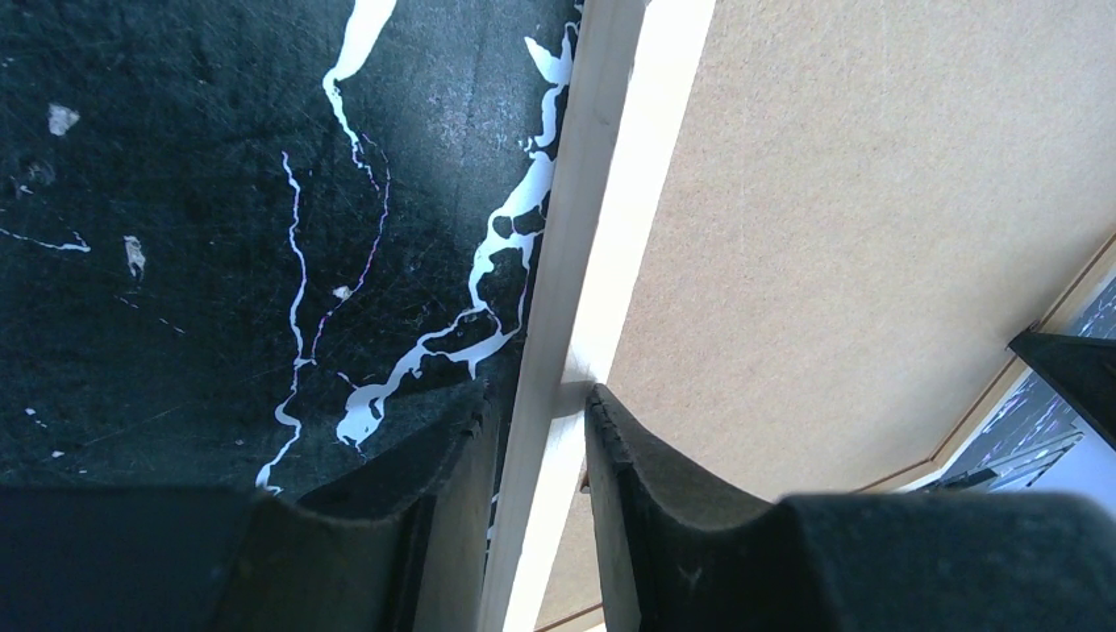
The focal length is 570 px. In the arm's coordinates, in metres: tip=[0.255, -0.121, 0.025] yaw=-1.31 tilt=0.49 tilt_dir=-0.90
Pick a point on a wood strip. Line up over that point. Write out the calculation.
Wood strip: at (641, 42)
Going straight down, the gripper lands at: (538, 388)
Gap right in the picture ≈ 0.018 m
Gap up in the picture ≈ 0.083 m
Picture right, in the arm's axes = (cos(yaw), sin(yaw)) = (cos(-1.31), sin(-1.31)) = (0.258, -0.966)
Picture up, in the arm's axes = (-sin(yaw), cos(yaw)) = (0.966, 0.258)
Move = gap right · picture right + gap up · picture up = 0.018 · (0.258, -0.966) + 0.083 · (0.966, 0.258) = (0.085, 0.004) m
Target = tip + move = (0.255, -0.121) + (0.085, 0.004) = (0.340, -0.117) m
Length of the move = √(0.085² + 0.004²) = 0.085 m
Lined up before the move (within 0.02 m)? 0.085 ≥ 0.02, so no
